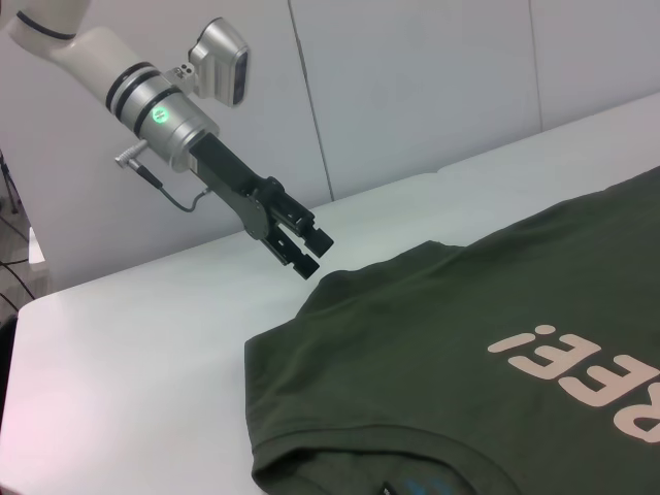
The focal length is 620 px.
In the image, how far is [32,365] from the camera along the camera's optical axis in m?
0.584

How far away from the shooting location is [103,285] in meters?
0.765

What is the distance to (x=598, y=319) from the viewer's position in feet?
1.444

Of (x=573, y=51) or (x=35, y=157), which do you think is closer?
(x=35, y=157)

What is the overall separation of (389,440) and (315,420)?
53 millimetres

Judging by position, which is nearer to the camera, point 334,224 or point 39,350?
point 39,350

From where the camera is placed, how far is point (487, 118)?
3.272 ft

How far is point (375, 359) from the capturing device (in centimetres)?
45.1

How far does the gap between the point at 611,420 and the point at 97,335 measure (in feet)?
1.556

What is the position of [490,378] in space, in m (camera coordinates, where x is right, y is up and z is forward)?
(0.098, -0.083, 0.400)

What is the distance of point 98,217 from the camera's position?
820 millimetres

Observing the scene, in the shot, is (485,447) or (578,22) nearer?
(485,447)

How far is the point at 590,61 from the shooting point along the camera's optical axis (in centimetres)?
104.1

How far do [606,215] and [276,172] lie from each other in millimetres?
456

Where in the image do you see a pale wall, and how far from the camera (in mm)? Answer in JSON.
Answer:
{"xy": [413, 84], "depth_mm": 938}

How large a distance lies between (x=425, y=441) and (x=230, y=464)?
0.120 meters

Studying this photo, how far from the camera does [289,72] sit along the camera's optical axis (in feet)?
2.854

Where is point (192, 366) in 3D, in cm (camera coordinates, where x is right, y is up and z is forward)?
(-11.8, -9.6, 51.3)
